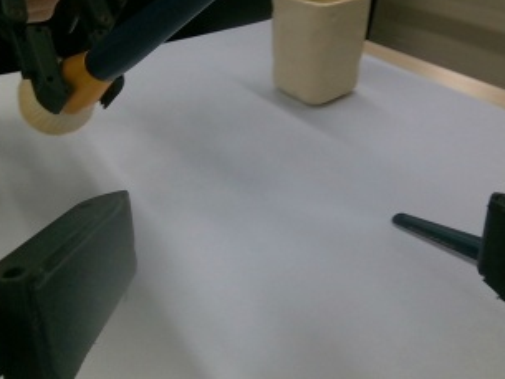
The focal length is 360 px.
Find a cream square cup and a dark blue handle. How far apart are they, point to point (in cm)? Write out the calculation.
Cream square cup: at (320, 9), depth ~ 33.0 cm
Dark blue handle: at (149, 27), depth ~ 14.5 cm
Gap in the image plane ~ 13.4 cm
Depth gap = 33.0 - 14.5 = 18.5 cm
Total distance = sqrt(gap in the image plane**2 + depth gap**2) = sqrt(13.4**2 + 18.5**2) = 22.8 cm
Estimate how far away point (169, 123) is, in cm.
37.5
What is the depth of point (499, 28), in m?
1.28
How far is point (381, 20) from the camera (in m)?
1.60
